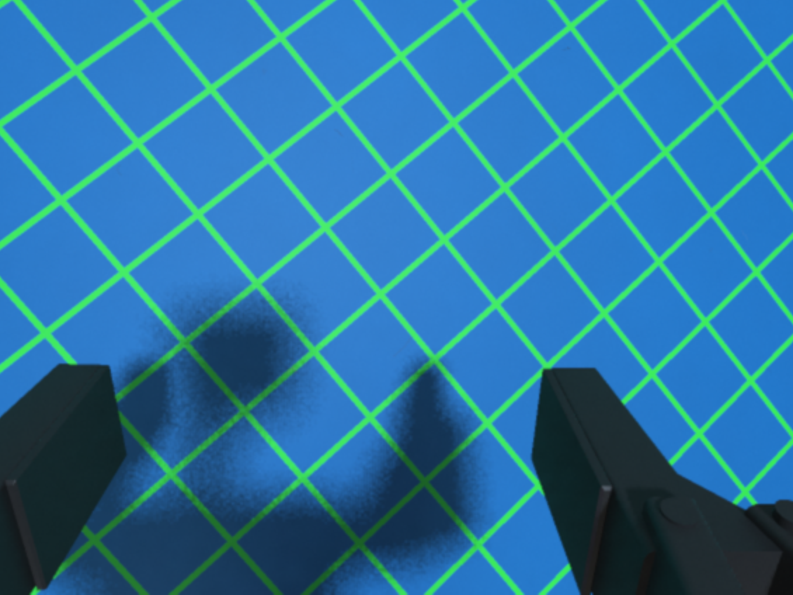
Which side would I find the spot at pixel (771, 417) on relative to my fingers, left or right?

Right

Which side would I find the spot at pixel (242, 348) on relative to my fingers, left or right?

Left

Which side would I find the spot at pixel (765, 178) on relative to my fingers, left or right?

Right

How far is it, along the gripper's heading, from the fingertips to the spot at pixel (765, 178)? (in centimetres) Write numbers in words.

Fourteen centimetres

What's the forward offset of the spot at pixel (771, 417) from the fingertips along the tool axis? (in centimetres) Write numbers in words.

Ten centimetres

